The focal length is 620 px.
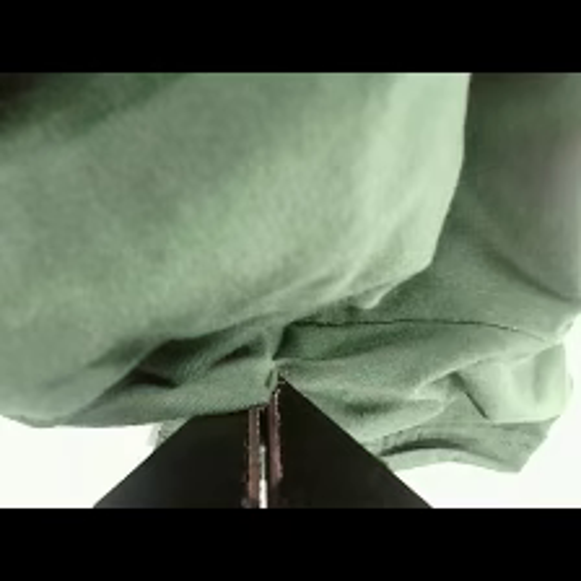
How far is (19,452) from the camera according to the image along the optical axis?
0.523ft

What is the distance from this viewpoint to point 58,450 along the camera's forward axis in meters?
0.17

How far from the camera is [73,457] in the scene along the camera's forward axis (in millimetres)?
168

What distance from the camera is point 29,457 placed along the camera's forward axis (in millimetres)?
161
